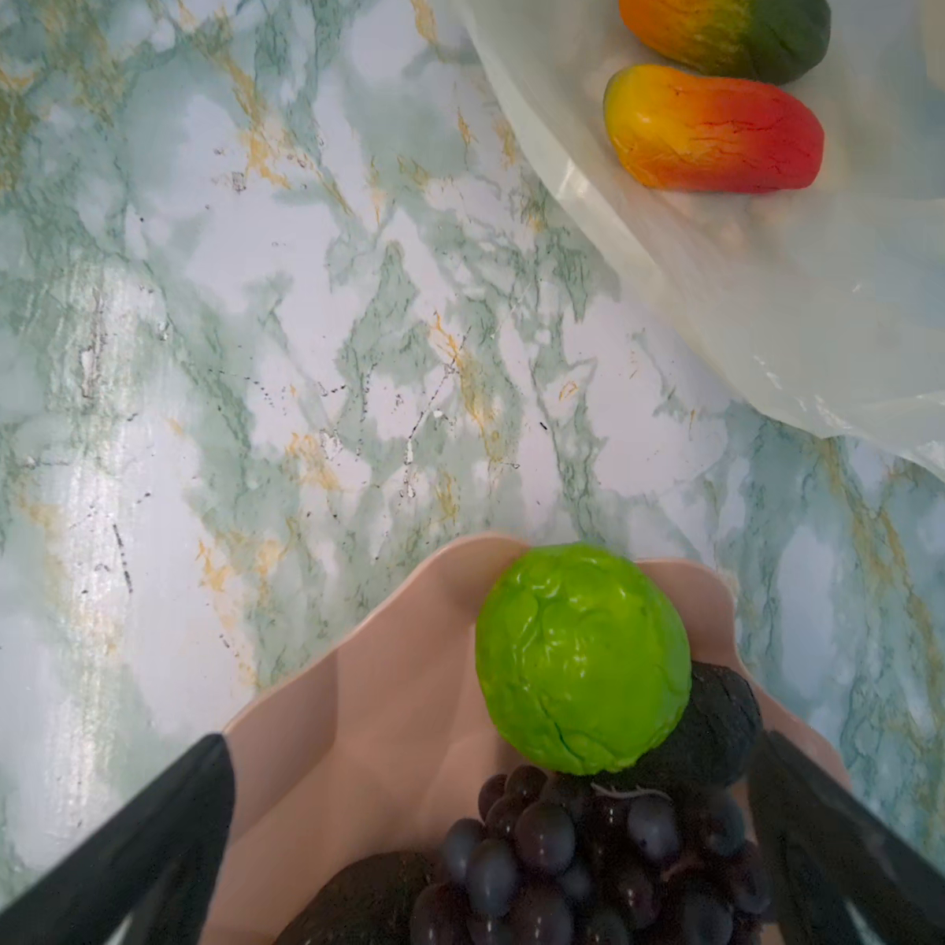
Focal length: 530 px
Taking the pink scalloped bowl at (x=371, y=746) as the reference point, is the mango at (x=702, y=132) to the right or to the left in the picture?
right
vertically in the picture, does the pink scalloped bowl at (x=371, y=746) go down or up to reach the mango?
up
